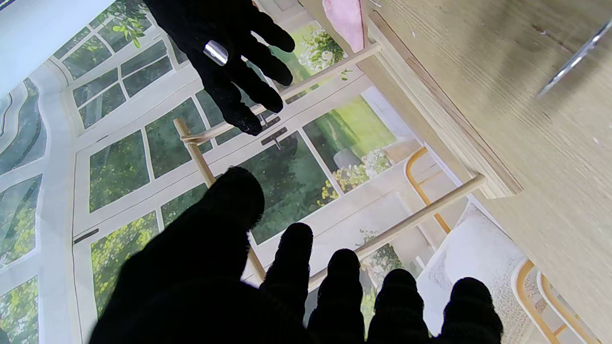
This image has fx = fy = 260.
So how far away from us is point [205, 116] in this picture?
roughly 72.3 cm
Distance from point [88, 209] to point [42, 115]?
roughly 42.2 cm
Of point [42, 115] and point [88, 209], which is a longer way from the camera?
point [42, 115]
